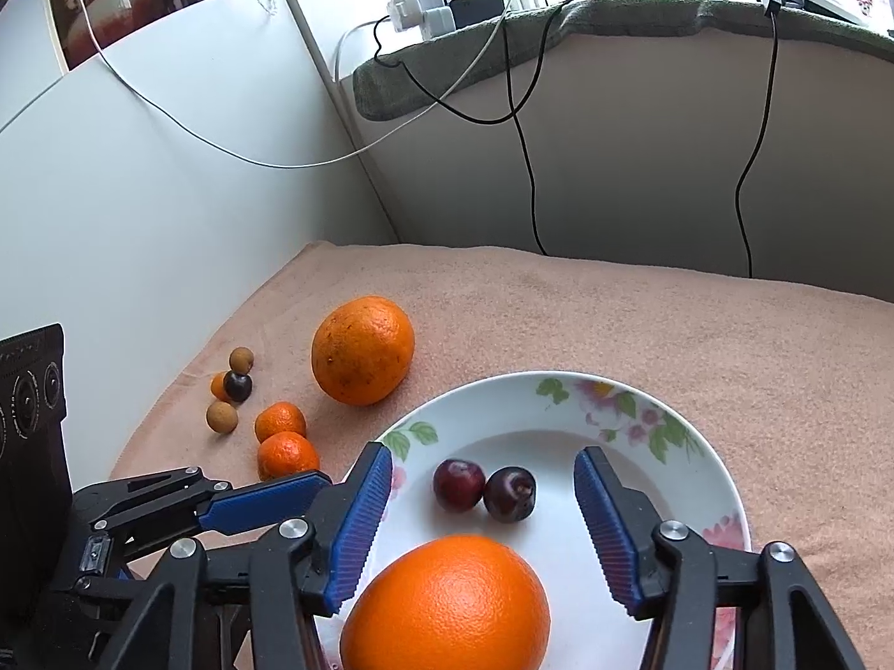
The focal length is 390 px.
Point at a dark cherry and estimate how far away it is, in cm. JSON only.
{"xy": [510, 489], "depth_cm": 15.4}
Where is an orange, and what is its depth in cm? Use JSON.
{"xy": [361, 351], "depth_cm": 21.7}
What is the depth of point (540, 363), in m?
0.229
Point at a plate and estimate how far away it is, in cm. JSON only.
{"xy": [532, 421], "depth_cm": 18.2}
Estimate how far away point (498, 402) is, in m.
0.188
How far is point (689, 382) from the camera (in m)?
0.189
